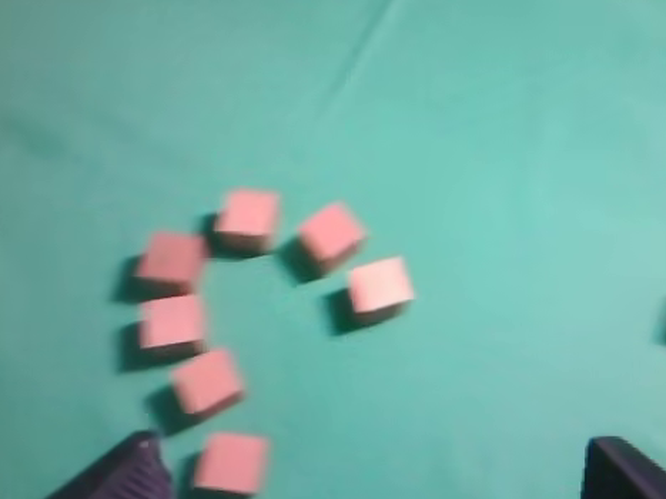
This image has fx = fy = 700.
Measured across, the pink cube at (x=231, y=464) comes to 3.7 centimeters.
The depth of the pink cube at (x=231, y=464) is 39.2 centimeters.
